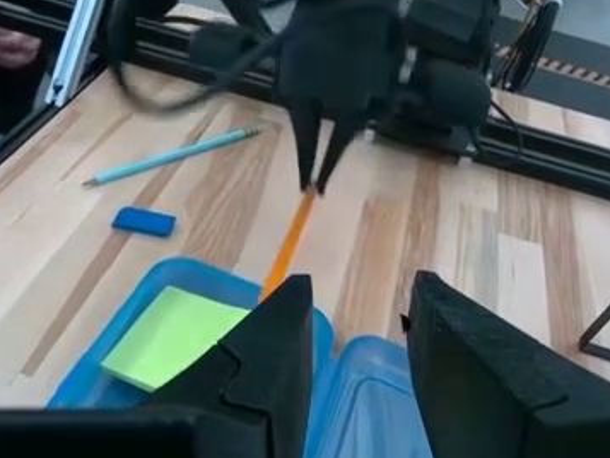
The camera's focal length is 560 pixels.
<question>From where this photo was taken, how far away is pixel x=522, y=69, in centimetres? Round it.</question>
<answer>144cm.</answer>
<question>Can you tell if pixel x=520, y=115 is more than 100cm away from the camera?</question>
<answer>No.</answer>
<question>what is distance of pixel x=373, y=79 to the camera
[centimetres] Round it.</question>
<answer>30cm.</answer>
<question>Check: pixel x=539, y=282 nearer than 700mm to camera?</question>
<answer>Yes.</answer>
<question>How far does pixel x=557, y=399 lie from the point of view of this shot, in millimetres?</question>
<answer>60mm.</answer>
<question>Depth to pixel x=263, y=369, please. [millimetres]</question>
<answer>67mm.</answer>
